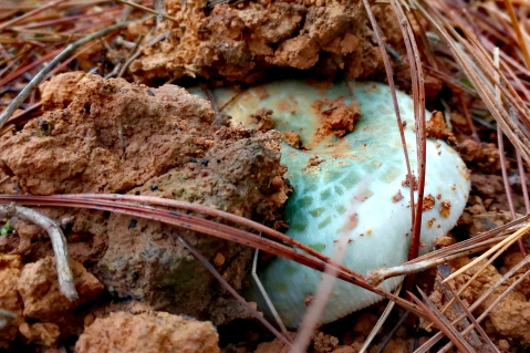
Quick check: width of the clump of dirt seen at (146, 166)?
about 2.7 inches
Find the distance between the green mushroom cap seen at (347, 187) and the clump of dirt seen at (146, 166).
about 2.2 inches
